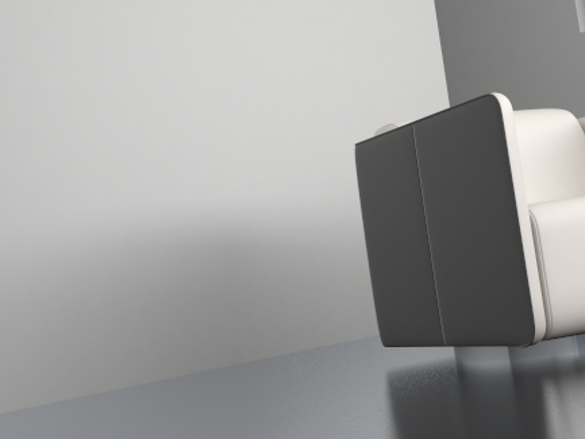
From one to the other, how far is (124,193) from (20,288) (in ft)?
1.77

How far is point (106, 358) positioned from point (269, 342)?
0.77 m

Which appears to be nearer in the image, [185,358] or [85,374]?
[85,374]

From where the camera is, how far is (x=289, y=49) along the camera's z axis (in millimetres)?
5046

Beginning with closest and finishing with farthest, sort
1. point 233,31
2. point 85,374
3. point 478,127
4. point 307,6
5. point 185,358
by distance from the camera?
point 478,127
point 85,374
point 185,358
point 233,31
point 307,6

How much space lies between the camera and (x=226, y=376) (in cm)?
406

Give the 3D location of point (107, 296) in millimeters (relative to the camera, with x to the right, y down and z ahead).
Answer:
(-634, 259, 4238)

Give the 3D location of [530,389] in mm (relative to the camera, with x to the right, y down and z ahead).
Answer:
(472, 336, 2368)

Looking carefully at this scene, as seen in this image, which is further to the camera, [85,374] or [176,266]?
[176,266]

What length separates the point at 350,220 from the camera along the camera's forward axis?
17.0 feet

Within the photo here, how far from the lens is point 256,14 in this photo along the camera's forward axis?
16.2 ft

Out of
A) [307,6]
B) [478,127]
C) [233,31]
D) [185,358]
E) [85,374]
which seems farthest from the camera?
[307,6]

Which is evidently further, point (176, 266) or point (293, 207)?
point (293, 207)

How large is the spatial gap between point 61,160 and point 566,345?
1.95 meters

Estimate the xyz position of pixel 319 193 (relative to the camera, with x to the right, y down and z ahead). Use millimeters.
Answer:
(116, -111, 5059)

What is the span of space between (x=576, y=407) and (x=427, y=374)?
3.30 feet

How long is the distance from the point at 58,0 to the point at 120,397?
1.42 metres

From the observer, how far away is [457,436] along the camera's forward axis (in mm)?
1895

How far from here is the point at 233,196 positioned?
4.71 m

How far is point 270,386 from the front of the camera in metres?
3.36

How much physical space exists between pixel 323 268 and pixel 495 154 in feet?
7.34

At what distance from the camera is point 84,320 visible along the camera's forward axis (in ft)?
13.6

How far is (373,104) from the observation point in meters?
5.39
